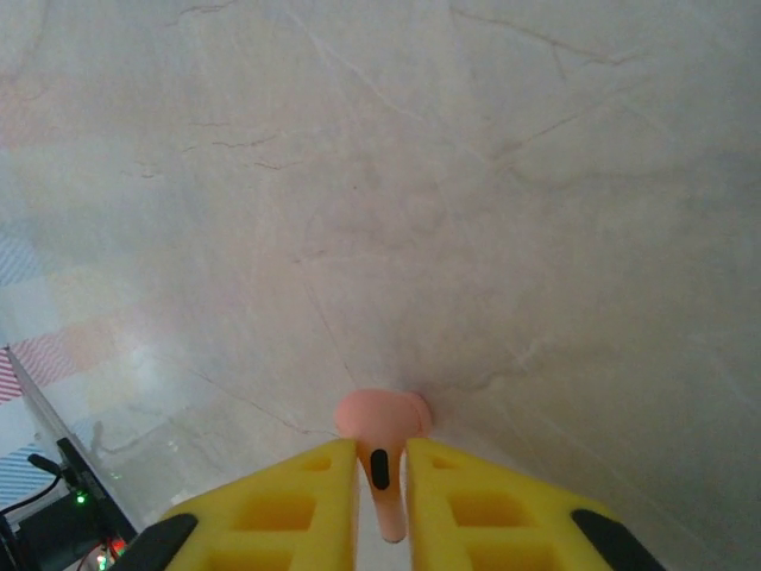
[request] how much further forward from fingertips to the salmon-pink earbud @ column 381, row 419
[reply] The salmon-pink earbud @ column 381, row 419: 7 millimetres.
